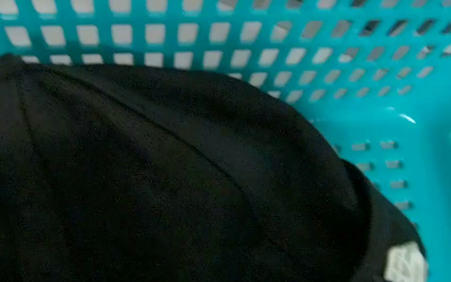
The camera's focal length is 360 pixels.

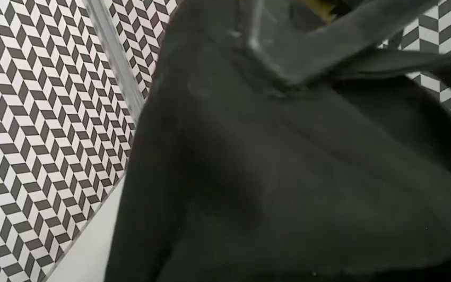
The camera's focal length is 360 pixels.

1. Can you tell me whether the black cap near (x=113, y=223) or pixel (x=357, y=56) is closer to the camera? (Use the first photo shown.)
black cap near (x=113, y=223)
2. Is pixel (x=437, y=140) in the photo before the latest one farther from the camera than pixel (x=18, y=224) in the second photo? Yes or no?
No.
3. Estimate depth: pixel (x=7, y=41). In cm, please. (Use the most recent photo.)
53.2
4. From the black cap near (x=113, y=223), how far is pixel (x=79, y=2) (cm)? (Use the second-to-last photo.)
8.2
